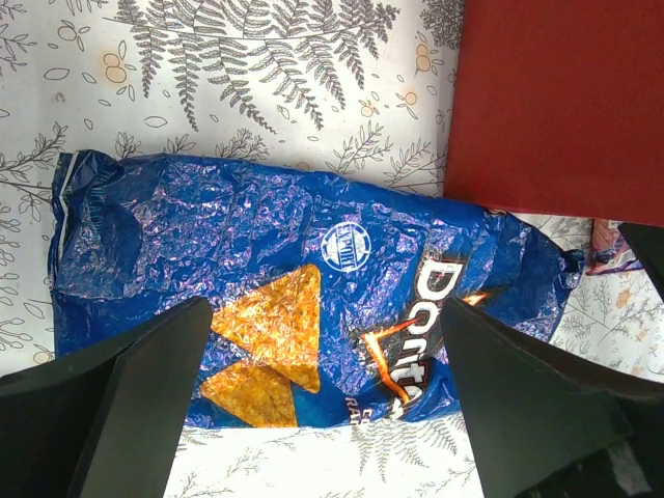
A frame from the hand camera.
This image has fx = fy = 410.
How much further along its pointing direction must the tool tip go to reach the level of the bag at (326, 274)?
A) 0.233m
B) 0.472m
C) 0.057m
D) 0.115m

C

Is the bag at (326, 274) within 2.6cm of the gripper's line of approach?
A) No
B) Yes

A

